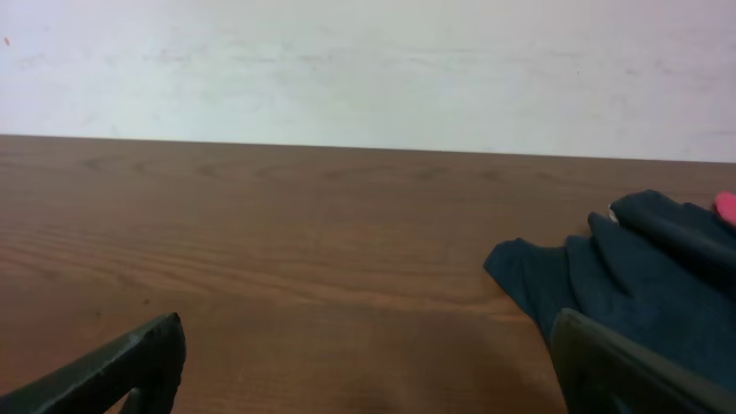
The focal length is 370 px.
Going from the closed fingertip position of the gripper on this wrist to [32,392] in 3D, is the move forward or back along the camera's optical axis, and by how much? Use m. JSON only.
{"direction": "back", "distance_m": 0.036}

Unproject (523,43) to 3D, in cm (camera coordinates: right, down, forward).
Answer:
(21.5, -21.9, 50.0)

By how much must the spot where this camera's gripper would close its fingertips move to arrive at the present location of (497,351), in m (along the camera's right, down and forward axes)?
(0.101, 0.076, 0.188)

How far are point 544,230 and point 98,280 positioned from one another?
46.0 centimetres

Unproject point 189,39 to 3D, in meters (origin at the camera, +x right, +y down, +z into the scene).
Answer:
(-0.265, -0.250, 0.559)

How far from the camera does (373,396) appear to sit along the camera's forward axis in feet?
0.83

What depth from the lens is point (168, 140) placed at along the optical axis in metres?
0.65

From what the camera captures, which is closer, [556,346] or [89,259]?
[556,346]

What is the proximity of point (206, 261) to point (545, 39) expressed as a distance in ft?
1.65

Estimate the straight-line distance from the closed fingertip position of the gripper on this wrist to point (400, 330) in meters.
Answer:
0.22

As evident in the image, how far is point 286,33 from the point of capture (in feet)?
1.75

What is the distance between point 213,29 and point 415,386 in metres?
0.55

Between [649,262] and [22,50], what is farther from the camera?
[22,50]

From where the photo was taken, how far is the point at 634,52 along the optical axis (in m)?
0.49

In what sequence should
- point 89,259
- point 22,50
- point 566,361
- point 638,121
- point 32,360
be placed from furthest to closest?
1. point 22,50
2. point 638,121
3. point 89,259
4. point 32,360
5. point 566,361

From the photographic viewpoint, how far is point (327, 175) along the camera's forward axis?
1.743ft

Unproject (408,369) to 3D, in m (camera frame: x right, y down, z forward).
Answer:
(0.032, 0.120, 0.271)

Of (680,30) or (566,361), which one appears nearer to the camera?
(566,361)

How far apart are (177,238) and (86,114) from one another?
425 mm

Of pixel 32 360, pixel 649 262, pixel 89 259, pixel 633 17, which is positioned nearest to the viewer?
pixel 32 360

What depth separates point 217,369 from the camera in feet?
0.89

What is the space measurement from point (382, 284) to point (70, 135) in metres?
0.68

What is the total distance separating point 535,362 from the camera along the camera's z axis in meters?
0.27

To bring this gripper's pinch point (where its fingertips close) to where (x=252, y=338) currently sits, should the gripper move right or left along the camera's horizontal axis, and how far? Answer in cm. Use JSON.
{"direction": "left", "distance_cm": 8.9}

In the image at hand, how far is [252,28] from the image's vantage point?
1.765 ft

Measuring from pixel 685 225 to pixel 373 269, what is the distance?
0.28 meters

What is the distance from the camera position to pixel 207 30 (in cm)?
54.8
